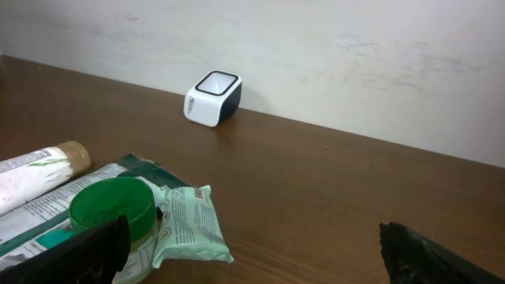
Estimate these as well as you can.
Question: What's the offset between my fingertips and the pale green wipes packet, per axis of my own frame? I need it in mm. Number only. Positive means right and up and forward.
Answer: (-59, -116, 116)

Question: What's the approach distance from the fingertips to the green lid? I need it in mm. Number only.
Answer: 111

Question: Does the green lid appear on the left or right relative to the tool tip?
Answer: left

